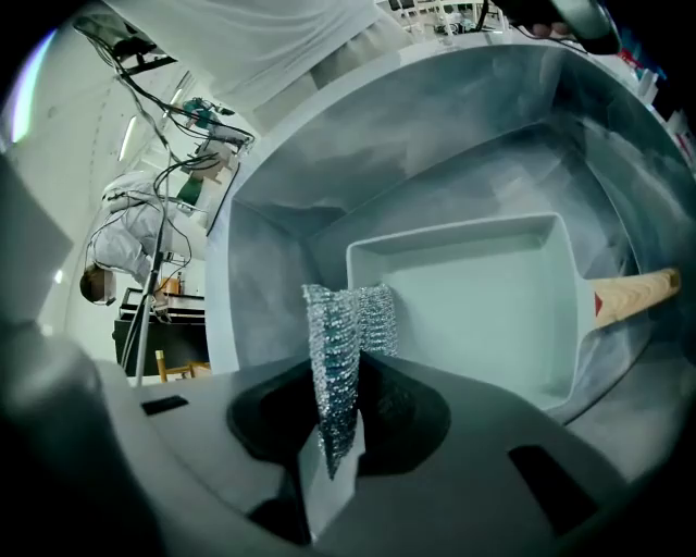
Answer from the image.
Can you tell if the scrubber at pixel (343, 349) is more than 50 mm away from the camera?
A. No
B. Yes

B. Yes

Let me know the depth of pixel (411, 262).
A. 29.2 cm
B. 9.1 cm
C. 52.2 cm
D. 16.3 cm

D. 16.3 cm

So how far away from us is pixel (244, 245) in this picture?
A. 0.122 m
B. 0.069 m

A. 0.122 m

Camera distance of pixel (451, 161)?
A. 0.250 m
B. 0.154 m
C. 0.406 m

B. 0.154 m

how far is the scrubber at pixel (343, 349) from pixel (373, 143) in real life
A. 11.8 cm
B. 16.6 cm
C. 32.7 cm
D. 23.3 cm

B. 16.6 cm

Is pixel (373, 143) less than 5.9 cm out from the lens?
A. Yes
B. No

B. No

